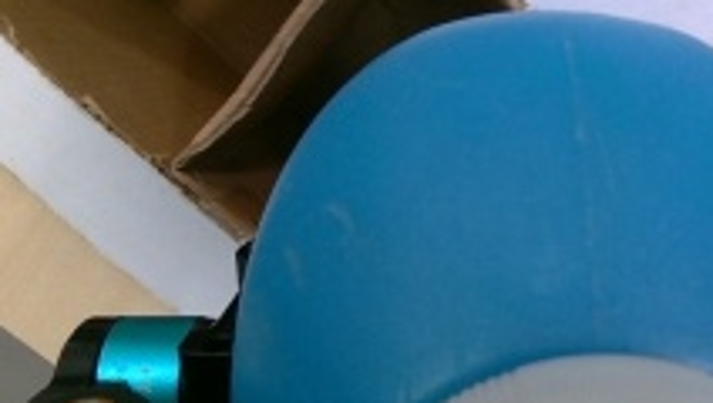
Ranking the point at (607, 159) and the point at (395, 8) by depth, the farther comes out as the point at (395, 8).
The distance separating the point at (294, 236) and the point at (395, 8) is roughly 0.270 metres.
The distance from the camera to the point at (374, 394) is 0.080 metres.
Of the point at (68, 176) and the point at (633, 172), the shallower in depth is the point at (633, 172).
